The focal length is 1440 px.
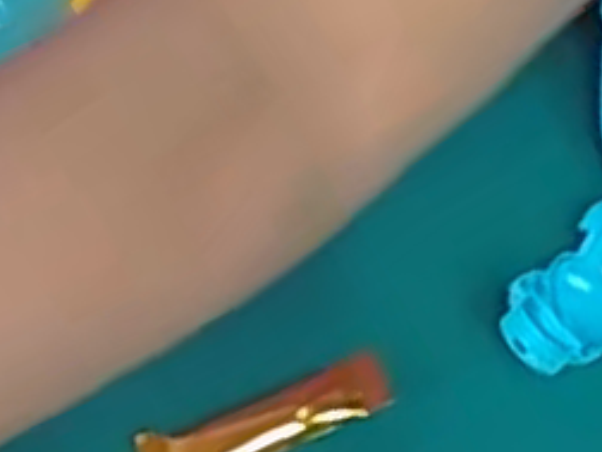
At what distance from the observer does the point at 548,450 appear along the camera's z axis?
449 mm

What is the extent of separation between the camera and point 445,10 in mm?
320

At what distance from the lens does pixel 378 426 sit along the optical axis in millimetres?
445

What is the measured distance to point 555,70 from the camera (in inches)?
17.92

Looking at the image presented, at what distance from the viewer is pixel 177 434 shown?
0.441 m

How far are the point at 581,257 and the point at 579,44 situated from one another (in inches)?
2.81

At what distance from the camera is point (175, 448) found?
43.8cm

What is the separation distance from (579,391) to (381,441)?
0.064 meters

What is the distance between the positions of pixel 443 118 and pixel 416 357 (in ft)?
0.395

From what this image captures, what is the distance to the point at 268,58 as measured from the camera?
289 mm

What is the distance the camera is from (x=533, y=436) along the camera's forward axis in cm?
44.8

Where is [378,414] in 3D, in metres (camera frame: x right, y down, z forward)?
(0.024, 0.057, 0.444)

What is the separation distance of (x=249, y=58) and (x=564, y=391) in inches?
7.92

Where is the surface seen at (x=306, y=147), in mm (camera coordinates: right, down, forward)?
(1, -16, 297)

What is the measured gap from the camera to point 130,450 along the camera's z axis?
439 mm

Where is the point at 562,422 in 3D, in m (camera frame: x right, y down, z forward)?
(0.081, 0.061, 0.447)

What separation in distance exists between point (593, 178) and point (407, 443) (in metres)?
0.102
